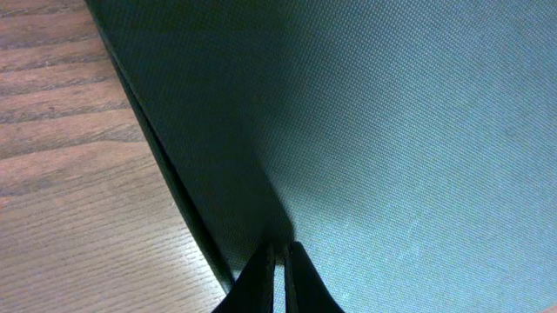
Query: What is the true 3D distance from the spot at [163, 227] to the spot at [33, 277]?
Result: ~7.4 centimetres.
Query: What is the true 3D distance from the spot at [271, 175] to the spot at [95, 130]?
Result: ~9.9 centimetres.
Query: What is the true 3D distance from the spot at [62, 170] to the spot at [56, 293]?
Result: ~7.6 centimetres.
